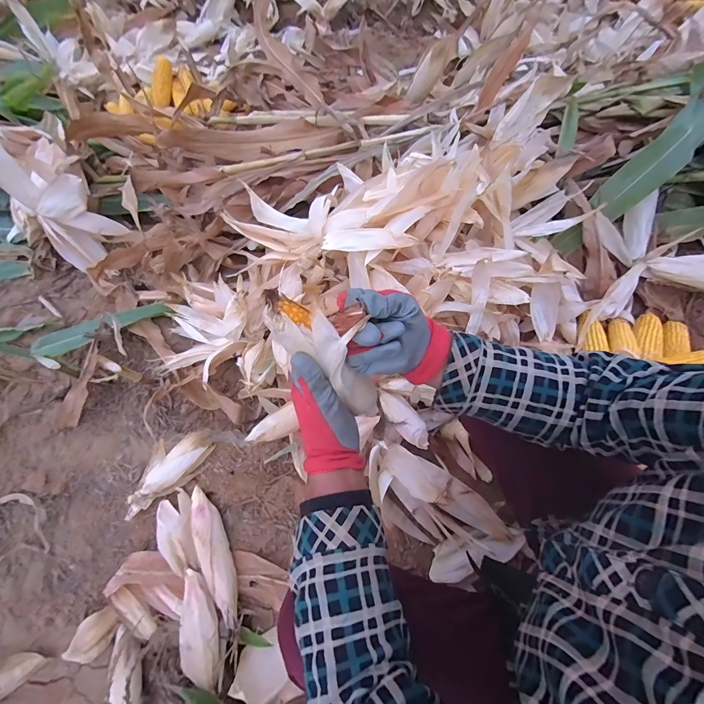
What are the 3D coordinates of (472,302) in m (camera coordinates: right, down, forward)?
(0.260, -0.107, 0.697)

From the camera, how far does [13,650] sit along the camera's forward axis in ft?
2.326

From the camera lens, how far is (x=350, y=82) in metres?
1.259

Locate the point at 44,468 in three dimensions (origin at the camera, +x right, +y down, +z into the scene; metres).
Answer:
(-0.788, 0.298, 0.831)

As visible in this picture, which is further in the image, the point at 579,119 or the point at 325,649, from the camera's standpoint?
the point at 579,119

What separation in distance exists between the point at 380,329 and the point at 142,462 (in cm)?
82.4

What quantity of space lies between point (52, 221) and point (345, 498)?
4.274ft

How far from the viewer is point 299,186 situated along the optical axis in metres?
0.930

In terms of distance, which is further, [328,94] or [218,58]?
[218,58]

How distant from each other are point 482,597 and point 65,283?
4.855ft

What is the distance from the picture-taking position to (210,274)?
38.40 inches

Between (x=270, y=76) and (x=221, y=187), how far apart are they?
1.855 ft

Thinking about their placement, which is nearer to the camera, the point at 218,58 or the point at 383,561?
the point at 383,561

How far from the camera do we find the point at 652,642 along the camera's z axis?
0.188 metres

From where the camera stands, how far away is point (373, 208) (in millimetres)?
761

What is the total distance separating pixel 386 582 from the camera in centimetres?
29.7

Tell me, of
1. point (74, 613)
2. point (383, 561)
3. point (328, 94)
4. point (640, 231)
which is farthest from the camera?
point (328, 94)

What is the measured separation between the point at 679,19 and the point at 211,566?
218.8 cm

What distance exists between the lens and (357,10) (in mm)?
1723

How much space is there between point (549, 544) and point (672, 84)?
1196 mm

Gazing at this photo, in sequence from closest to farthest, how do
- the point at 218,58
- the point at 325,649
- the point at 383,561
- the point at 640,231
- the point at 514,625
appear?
the point at 325,649 < the point at 383,561 < the point at 514,625 < the point at 640,231 < the point at 218,58

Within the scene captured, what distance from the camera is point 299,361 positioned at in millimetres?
294

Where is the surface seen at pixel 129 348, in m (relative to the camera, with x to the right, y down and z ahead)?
(-0.660, -0.009, 0.960)
